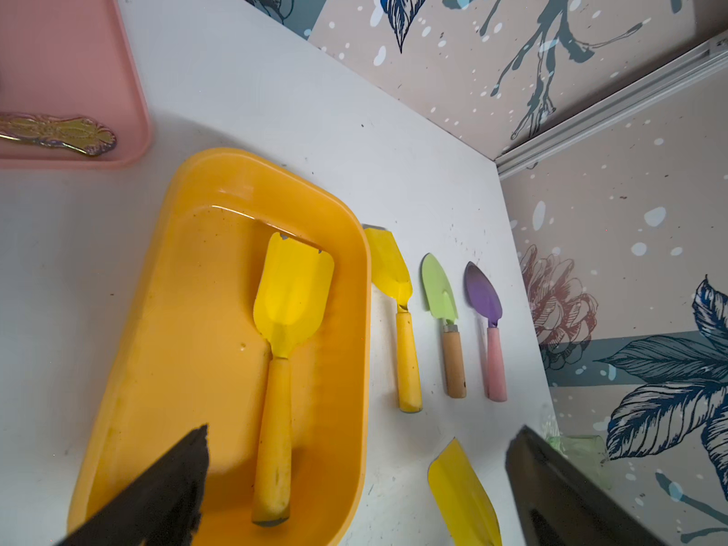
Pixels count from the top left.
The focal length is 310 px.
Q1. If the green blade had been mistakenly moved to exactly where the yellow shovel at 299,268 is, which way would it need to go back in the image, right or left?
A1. right

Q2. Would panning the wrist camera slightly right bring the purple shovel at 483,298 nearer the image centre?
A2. yes

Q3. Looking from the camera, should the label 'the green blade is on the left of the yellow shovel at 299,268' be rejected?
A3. yes

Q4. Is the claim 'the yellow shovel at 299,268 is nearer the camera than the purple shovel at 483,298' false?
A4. no

